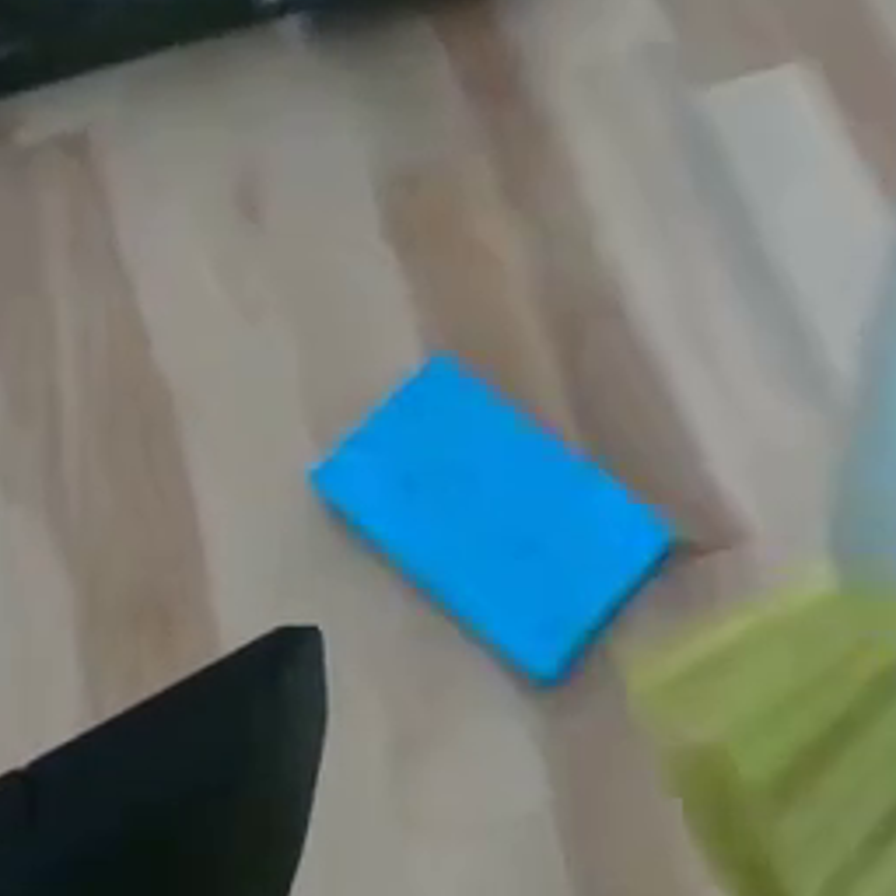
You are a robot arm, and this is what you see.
Q1. How wide should I open the fingers to get around the blue sponge? Round it.
A1. The real width of the blue sponge is roughly 6cm.

Q2. Checking: how far is the blue sponge from my camera right now? Round it.
A2. The distance between the lens and the blue sponge is 36cm.

